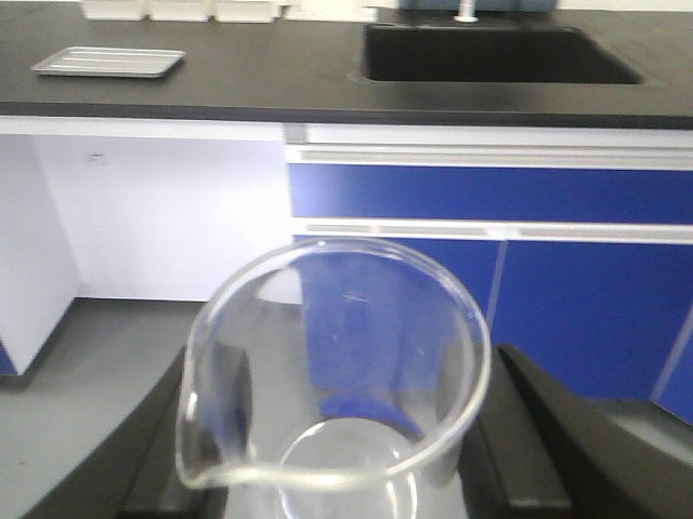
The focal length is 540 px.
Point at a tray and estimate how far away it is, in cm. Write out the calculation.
Position in the image: (104, 62)
Opposite edges: (45, 60), (175, 64)
Size in the image = sqrt((175 - 45)^2 + (64 - 60)^2) = 130 px
Real size: about 25.6 cm
Distance = focal length * real size / size in the image = 540 * 25.6 / 130 = 106.3 cm
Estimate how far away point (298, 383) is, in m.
0.136
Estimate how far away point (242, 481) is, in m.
0.086
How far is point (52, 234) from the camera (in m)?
1.394
